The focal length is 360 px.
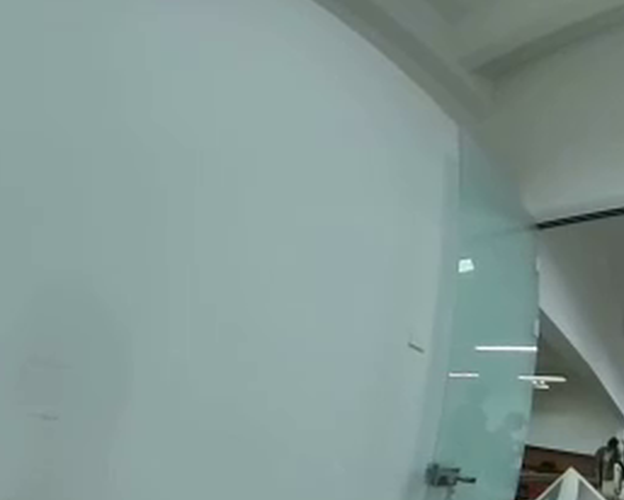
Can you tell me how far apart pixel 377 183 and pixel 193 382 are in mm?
876

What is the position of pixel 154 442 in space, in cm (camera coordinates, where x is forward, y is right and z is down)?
(63.1, -32.2, 38.5)

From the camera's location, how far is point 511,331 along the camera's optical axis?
62.29 inches

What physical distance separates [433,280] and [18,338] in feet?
4.244

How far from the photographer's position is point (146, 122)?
811 millimetres

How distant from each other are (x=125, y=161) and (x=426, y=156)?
1.139m

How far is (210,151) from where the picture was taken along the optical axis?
2.944 ft

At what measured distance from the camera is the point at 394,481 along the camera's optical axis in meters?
1.063

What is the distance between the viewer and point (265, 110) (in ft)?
3.417

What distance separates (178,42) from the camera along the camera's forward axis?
0.922 metres

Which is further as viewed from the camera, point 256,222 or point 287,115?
point 287,115

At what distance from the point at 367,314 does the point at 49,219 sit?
0.871m

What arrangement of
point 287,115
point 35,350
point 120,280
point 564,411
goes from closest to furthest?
point 35,350
point 120,280
point 287,115
point 564,411

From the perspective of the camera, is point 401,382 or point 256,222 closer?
point 256,222

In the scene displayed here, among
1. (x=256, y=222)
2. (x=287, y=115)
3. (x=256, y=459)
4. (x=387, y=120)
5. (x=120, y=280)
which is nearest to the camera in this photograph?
(x=120, y=280)

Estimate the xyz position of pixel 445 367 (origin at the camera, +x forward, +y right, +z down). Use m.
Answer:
(1.251, 0.484, 0.389)

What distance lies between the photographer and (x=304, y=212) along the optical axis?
3.409 feet

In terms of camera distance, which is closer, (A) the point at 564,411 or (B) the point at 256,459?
(B) the point at 256,459

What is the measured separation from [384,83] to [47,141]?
1188mm

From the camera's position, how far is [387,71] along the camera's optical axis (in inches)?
58.83

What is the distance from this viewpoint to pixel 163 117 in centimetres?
84.2

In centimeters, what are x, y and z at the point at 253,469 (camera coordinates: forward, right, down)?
(75.8, -12.8, 51.8)

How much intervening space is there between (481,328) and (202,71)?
129.3cm
